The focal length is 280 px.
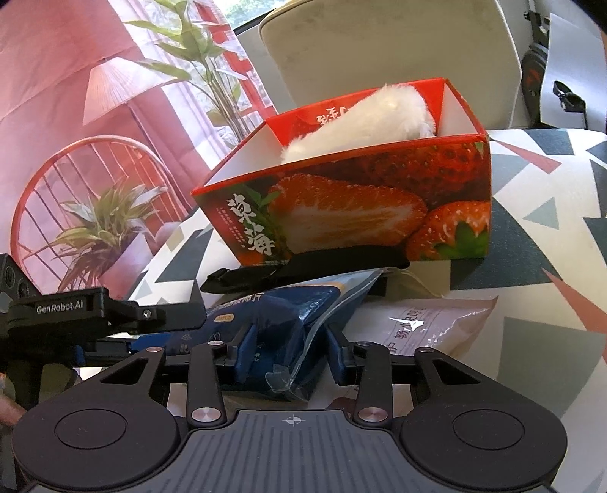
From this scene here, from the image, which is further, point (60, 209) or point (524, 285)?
point (60, 209)

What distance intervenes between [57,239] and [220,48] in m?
0.71

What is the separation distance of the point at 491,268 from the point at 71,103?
721 mm

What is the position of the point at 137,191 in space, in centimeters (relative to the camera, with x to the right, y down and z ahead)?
(-32.7, -15.8, 53.3)

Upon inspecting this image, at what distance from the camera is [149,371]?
71 mm

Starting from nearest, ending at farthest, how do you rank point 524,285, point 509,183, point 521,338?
point 521,338 < point 524,285 < point 509,183

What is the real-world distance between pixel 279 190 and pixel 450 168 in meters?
0.15

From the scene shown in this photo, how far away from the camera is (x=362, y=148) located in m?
0.20

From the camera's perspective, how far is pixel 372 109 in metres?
0.32

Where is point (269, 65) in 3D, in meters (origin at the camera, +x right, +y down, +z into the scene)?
(-0.121, -1.202, 1.391)

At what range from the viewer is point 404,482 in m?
0.04

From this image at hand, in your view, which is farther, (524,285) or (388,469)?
(524,285)

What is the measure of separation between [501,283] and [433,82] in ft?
0.93

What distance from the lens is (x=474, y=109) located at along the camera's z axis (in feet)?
1.23

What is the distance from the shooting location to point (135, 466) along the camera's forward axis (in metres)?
0.04

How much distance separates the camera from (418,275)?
0.26 meters

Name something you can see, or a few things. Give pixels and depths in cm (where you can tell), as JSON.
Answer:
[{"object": "blue packet", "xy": [280, 306], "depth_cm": 13.9}, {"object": "pale plastic packet", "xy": [429, 330]}, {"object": "beige chair", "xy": [379, 49], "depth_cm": 32.9}, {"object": "red box", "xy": [360, 212], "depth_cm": 24.9}, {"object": "black strap", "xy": [304, 269]}]

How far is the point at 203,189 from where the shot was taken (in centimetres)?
29.7
